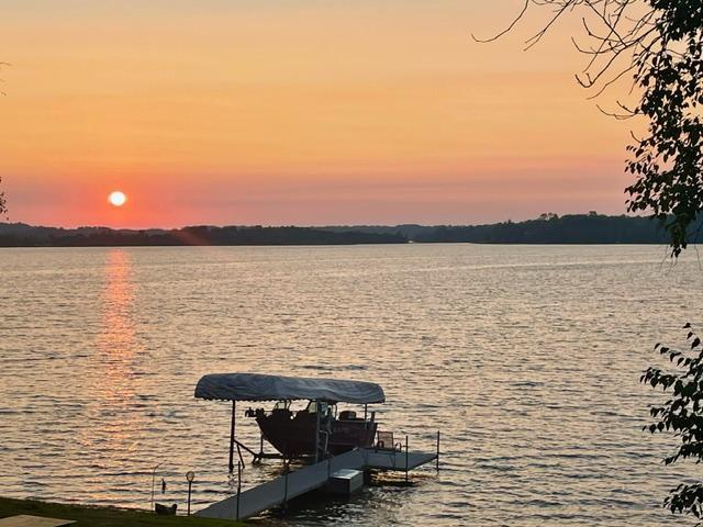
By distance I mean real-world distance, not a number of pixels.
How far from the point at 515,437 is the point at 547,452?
444 centimetres

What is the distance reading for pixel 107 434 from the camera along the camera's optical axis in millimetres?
57406

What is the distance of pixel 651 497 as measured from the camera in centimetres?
4334

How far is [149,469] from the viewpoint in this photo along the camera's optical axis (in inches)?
1902

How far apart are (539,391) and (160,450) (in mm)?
35035

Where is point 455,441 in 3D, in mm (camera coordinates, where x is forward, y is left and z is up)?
(56094, -6319, -10866)

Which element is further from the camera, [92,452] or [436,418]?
[436,418]

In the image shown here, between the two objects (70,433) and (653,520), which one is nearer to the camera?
(653,520)

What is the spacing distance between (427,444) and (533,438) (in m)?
6.83

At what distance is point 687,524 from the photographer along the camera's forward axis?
39.5m

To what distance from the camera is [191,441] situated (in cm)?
5500

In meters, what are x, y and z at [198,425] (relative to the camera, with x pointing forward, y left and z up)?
(60.12, 10.00, -10.57)

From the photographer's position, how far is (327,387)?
48.5 metres

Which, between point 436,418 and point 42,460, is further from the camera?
point 436,418

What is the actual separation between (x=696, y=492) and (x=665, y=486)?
110 feet

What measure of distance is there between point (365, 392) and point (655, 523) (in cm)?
1615

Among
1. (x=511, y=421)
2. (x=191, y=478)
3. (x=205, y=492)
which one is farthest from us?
(x=511, y=421)

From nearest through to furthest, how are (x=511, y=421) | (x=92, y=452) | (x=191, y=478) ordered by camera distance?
(x=191, y=478), (x=92, y=452), (x=511, y=421)

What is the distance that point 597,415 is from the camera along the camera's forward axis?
6397 cm

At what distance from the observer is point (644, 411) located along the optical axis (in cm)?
6488

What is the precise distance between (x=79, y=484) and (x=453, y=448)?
70.1 feet

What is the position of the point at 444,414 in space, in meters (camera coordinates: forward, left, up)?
(65.19, -6.57, -10.68)

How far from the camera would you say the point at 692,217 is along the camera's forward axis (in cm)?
1253
